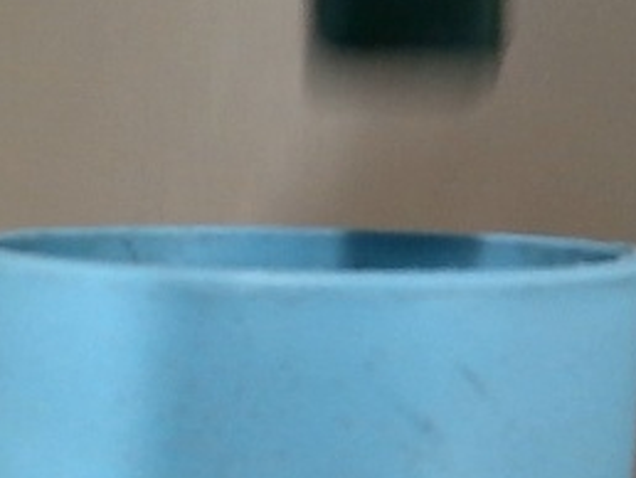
What distance separates the point at 119,432 from the camera in m?
approx. 0.091 meters
What margin of depth does the point at 632,3 have over the point at 282,378 in m?
approx. 0.493 meters
From the camera, how far is the point at 412,38 in m?
approx. 0.204 meters
Need depth of the point at 301,85 from the camera. Measure in m.
approx. 0.573 meters
The point at 420,3 and the point at 477,220: how much farther off is the second one in m?
approx. 0.353 meters
I need the actual distance from the point at 420,3 to the point at 119,432, not the on-screen one. Measure in m.
approx. 0.136 meters
What is the direct line distance between the point at 412,38 and the point at 477,220 in m?
approx. 0.360 meters
